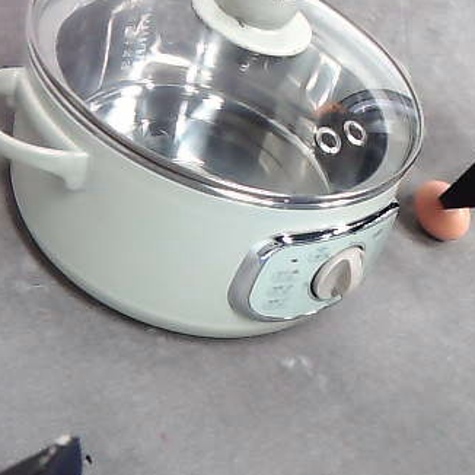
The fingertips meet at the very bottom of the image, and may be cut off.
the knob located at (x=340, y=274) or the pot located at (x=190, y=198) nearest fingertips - The pot
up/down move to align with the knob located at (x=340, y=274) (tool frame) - Down: 39 mm
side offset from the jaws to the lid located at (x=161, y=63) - Left: 100 mm
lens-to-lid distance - 459 mm
